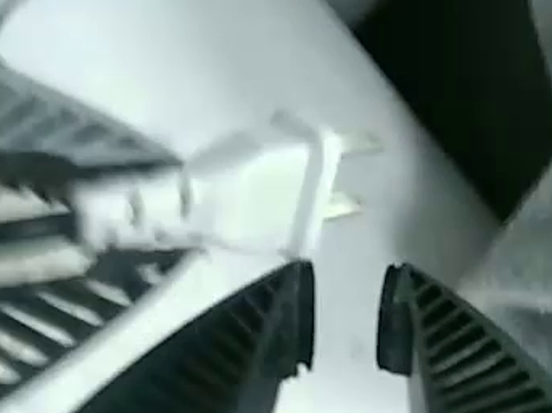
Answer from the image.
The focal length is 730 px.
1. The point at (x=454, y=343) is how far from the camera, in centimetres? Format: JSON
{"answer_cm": 11.2}
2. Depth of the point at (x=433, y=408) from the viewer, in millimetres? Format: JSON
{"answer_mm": 97}
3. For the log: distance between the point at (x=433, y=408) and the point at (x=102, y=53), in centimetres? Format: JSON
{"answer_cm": 31.7}
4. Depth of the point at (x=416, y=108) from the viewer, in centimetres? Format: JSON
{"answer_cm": 46.1}
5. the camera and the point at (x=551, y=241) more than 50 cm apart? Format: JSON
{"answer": false}
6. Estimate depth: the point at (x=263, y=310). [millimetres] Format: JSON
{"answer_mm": 118}
